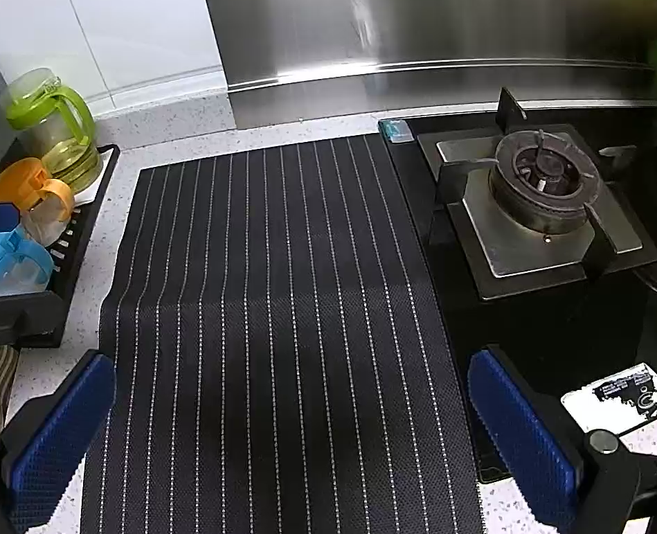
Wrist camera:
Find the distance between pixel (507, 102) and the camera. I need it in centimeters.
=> 43.1
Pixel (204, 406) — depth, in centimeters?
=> 31.1
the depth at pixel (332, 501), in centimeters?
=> 26.6
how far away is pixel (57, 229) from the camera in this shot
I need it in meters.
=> 0.421
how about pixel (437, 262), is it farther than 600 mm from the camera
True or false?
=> False.
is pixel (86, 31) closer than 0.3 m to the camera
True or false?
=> False.
